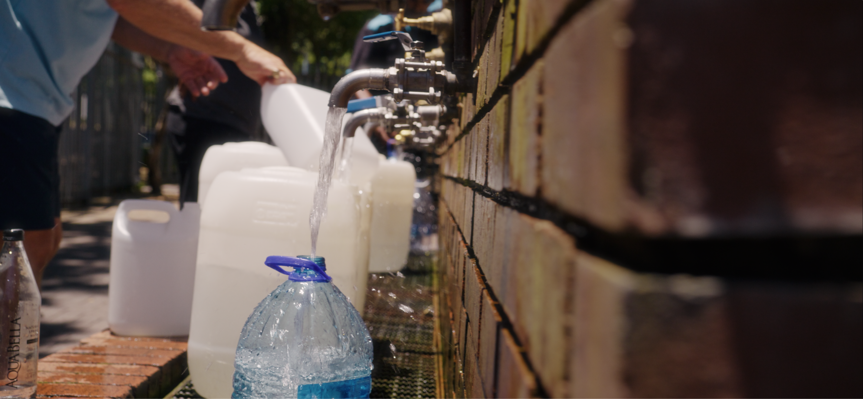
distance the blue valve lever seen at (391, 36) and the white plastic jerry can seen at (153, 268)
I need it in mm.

1135 millimetres

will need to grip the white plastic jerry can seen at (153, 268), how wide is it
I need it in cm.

23.5 centimetres

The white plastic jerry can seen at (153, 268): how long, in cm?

37.7 centimetres

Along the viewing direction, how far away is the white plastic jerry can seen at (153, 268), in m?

2.091 metres

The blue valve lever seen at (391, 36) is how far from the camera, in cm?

135.5 centimetres

